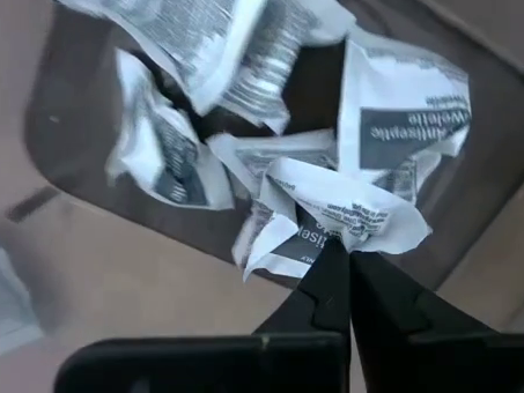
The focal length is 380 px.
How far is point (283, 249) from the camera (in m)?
0.122
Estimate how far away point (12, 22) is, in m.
0.116
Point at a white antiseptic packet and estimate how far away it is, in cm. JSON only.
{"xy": [405, 102], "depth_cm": 11.1}
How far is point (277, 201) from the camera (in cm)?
11.2
